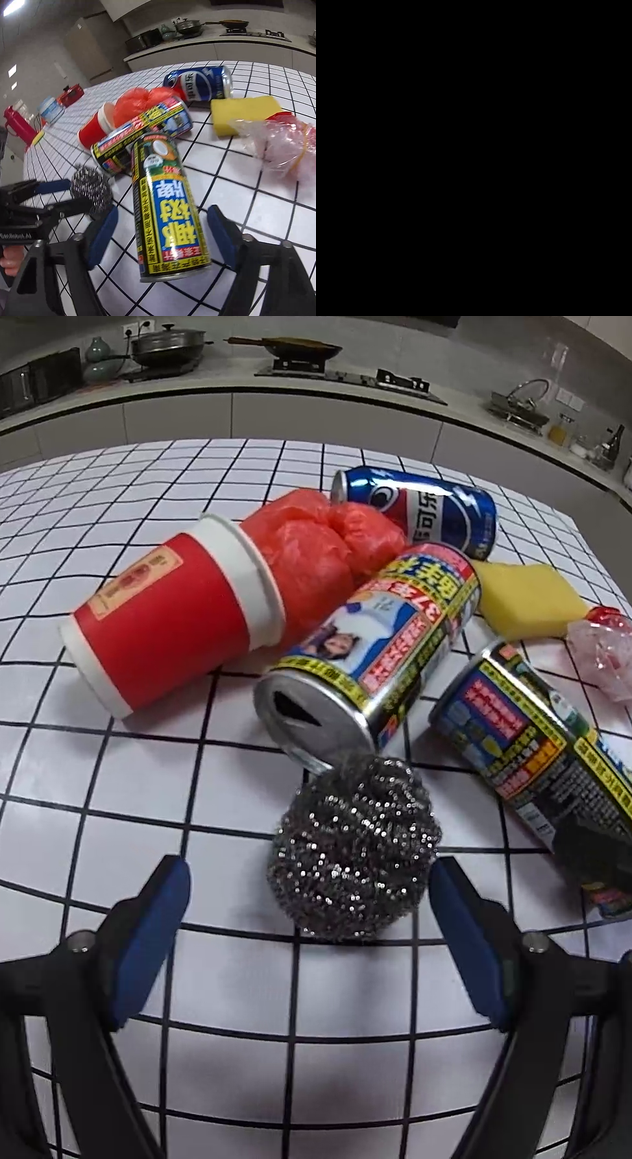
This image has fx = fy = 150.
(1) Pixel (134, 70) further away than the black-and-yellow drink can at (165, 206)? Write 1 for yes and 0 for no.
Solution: 1
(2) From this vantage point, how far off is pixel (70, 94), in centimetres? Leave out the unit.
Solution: 73.8
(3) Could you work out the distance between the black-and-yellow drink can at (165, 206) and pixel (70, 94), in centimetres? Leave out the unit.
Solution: 94.4
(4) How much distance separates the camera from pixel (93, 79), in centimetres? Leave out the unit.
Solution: 225.2
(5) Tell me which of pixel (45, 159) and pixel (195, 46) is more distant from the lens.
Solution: pixel (195, 46)
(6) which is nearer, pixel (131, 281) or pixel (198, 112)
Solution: pixel (131, 281)
